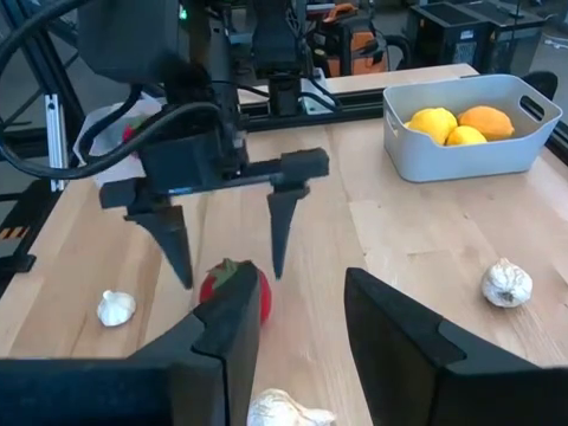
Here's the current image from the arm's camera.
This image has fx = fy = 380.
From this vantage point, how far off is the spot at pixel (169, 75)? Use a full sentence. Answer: The distance from the camera to the spot at pixel (169, 75) comes out to 230 millimetres.
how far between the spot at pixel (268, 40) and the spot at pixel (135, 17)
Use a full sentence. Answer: In the real scene, the spot at pixel (268, 40) and the spot at pixel (135, 17) are separated by 380 millimetres, point to point.
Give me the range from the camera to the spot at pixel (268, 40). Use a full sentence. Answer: From where the picture was taken, the spot at pixel (268, 40) is about 552 millimetres away.
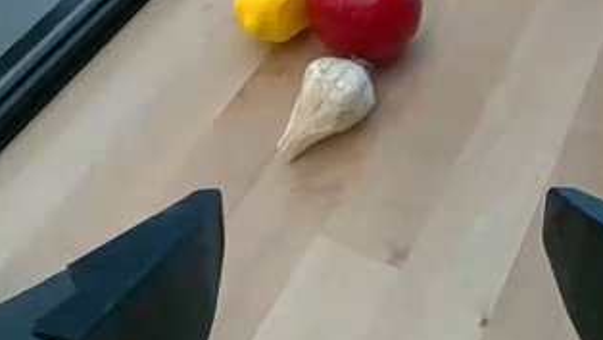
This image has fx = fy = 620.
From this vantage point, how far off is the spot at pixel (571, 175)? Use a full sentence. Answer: The distance from the camera to the spot at pixel (571, 175) comes out to 317 millimetres.
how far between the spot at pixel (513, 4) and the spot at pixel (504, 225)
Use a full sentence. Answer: In the real scene, the spot at pixel (513, 4) and the spot at pixel (504, 225) are separated by 161 millimetres, point to point.
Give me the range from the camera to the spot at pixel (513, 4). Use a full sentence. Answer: From where the picture was taken, the spot at pixel (513, 4) is about 390 millimetres away.
